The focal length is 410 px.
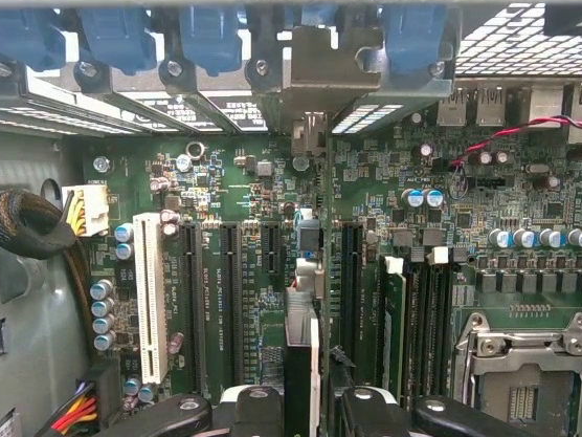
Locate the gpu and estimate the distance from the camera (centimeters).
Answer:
[305,396], 13.0 centimeters

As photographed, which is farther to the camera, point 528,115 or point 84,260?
point 84,260

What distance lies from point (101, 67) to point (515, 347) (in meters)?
0.226

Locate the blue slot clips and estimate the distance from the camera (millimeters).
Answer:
[206, 34], 84 millimeters

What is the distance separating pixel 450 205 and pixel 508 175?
32mm

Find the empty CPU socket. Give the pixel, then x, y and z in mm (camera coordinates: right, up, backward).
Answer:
(520, 378), at (123, -86, -219)

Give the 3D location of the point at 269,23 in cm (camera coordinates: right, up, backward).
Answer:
(-0.5, 4.4, -9.3)

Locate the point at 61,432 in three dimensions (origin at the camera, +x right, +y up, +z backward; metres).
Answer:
(-0.100, -0.093, -0.173)

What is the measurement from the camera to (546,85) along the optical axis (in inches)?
6.93

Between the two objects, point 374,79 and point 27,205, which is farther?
point 27,205

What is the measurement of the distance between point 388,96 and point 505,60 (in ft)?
0.238

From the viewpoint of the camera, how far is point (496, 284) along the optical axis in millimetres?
213

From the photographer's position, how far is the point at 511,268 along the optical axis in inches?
8.41

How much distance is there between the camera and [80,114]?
0.134 meters

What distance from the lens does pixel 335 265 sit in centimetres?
21.2

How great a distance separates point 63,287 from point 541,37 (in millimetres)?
219

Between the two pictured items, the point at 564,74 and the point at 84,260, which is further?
the point at 84,260

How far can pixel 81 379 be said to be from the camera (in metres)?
0.197

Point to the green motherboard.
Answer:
(265, 248)

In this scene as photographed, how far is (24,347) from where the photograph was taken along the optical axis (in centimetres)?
17.0

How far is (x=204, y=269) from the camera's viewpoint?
0.212 m
